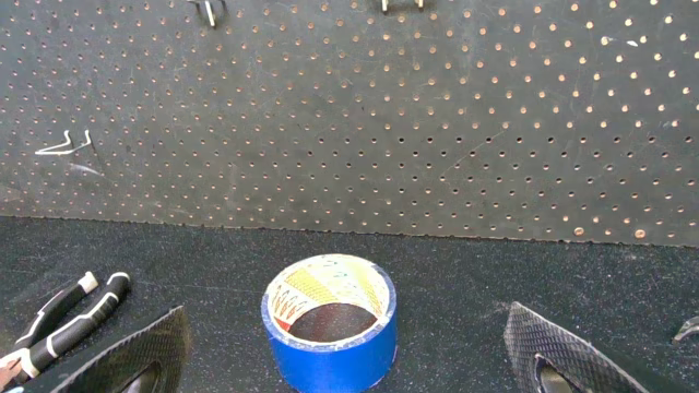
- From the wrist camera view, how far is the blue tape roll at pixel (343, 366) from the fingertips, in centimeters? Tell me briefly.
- Estimated at 13.3 centimeters.
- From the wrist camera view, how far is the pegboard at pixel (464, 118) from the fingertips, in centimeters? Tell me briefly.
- Estimated at 25.7 centimeters.
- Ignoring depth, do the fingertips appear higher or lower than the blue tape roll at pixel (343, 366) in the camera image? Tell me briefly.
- The fingertips are higher in the camera image.
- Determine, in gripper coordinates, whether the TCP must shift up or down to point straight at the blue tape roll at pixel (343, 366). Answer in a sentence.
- Go down.
